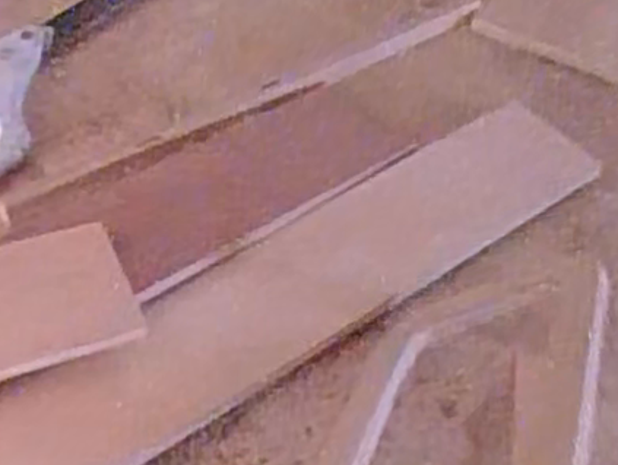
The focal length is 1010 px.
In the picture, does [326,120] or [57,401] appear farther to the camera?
[326,120]

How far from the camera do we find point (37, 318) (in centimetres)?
56.2

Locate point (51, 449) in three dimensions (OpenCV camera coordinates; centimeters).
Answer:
(-14.1, 11.9, 54.6)

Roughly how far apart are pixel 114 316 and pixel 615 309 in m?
0.308

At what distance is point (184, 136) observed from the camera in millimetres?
684

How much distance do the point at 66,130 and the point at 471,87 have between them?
0.284 metres

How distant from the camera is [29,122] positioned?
685mm

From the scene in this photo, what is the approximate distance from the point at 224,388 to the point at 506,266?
7.69 inches

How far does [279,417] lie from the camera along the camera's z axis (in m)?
0.577

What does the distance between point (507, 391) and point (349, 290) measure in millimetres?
112

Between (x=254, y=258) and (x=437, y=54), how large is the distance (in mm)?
224

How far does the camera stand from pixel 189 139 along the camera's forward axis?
68.0 centimetres

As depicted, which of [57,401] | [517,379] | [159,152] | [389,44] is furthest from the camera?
[389,44]

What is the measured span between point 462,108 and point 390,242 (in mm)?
122

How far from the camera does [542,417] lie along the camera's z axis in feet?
1.961

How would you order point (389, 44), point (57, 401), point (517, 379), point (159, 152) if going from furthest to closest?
point (389, 44) → point (159, 152) → point (517, 379) → point (57, 401)

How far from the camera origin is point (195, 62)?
0.723 meters

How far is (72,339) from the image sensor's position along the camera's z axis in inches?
21.95

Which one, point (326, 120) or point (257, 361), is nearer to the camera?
point (257, 361)

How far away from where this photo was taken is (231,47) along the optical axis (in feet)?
2.400

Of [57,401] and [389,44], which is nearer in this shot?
[57,401]

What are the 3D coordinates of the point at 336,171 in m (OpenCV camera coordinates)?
(0.018, -0.040, 0.667)

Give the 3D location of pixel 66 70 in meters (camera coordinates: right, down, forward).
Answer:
(-0.173, -0.115, 0.717)
